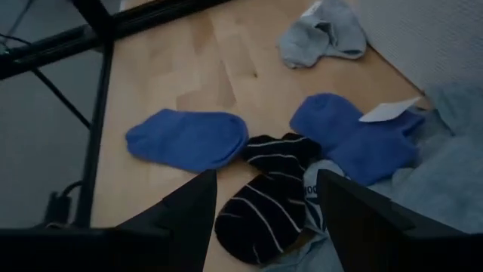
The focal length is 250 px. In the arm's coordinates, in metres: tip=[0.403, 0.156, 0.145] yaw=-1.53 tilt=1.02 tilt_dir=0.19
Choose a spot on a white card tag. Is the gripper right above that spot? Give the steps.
White card tag: pixel (388, 110)
Spot straight below the gripper: (288, 243)
Offset right in the picture ≈ 0.108 m
Offset up in the picture ≈ 0.108 m
Picture right, in the arm's axes = (cos(yaw), sin(yaw)) = (cos(-1.53), sin(-1.53)) = (0.041, -0.999)
Picture up, in the arm's axes = (-sin(yaw), cos(yaw)) = (0.999, 0.041)
Move = offset right * picture right + offset up * picture up = 0.108 * (0.041, -0.999) + 0.108 * (0.999, 0.041) = (0.112, -0.103) m
New position = tip + move = (0.403, 0.156) + (0.112, -0.103) = (0.515, 0.053) m
Distance to move = sqrt(0.112^2 + (-0.103)^2) = 0.152 m
Lined up (within 0.02 m)? 0.152 >= 0.02, so no
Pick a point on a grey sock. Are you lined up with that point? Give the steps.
Grey sock: pixel (326, 34)
Spot straight below the gripper: (288, 243)
Offset right in the picture ≈ 0.088 m
Offset up in the picture ≈ 0.286 m
Picture right, in the arm's axes = (cos(yaw), sin(yaw)) = (cos(-1.53), sin(-1.53)) = (0.041, -0.999)
Picture up, in the arm's axes = (-sin(yaw), cos(yaw)) = (0.999, 0.041)
Move = offset right * picture right + offset up * picture up = 0.088 * (0.041, -0.999) + 0.286 * (0.999, 0.041) = (0.289, -0.076) m
New position = tip + move = (0.403, 0.156) + (0.289, -0.076) = (0.692, 0.080) m
Distance to move = sqrt(0.289^2 + (-0.076)^2) = 0.299 m
Lined up (within 0.02 m)? 0.299 >= 0.02, so no
